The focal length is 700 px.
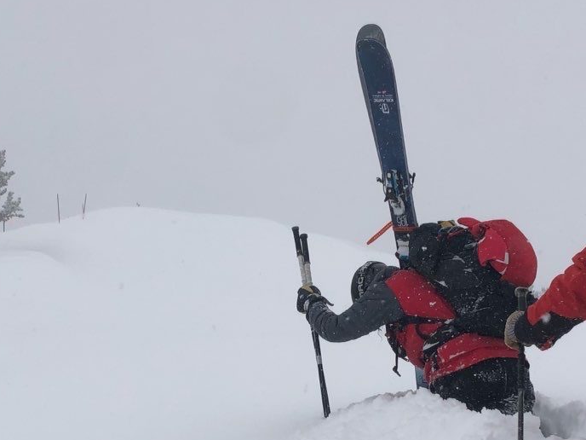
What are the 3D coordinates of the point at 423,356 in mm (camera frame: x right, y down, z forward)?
(826, 875, 4286)

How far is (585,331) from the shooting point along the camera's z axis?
13.3 m

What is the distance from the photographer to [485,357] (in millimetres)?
4028

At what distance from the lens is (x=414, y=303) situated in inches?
166

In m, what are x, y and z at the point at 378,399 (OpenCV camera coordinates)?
(0.53, 1.11, 4.15)

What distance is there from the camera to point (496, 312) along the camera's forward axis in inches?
159

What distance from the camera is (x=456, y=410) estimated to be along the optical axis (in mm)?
3449

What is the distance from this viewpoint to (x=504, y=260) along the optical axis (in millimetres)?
4005

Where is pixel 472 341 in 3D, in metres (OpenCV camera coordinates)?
(1.07, 0.74, 4.06)

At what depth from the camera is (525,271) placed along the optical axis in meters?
4.13

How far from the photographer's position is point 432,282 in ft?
13.8

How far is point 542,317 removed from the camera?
3262mm
